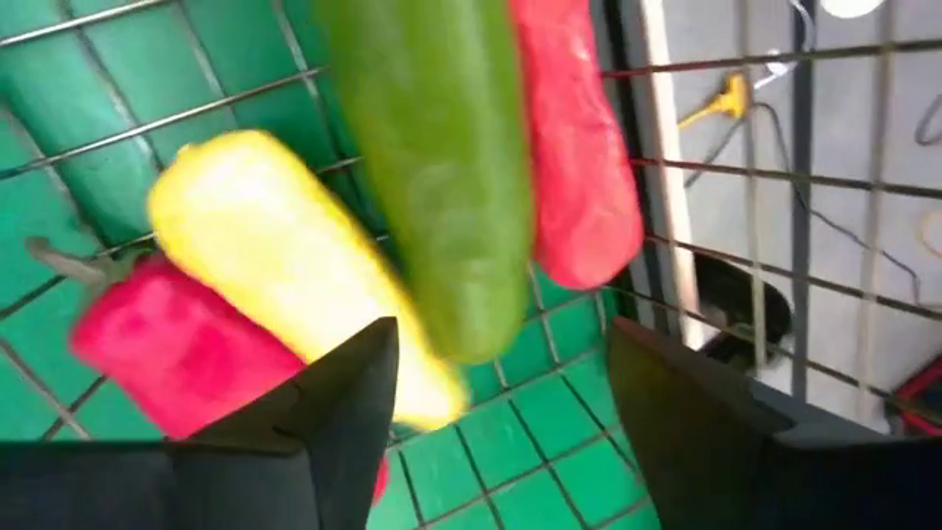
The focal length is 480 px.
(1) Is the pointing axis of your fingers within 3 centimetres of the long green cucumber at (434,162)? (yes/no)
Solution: No.
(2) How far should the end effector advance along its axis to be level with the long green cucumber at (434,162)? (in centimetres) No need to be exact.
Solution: About 3 centimetres.
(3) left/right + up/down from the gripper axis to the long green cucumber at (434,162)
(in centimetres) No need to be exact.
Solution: 2 centimetres left, 4 centimetres up.
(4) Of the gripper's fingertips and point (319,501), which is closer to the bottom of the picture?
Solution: Point (319,501).
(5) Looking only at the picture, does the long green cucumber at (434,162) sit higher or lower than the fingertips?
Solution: Higher.
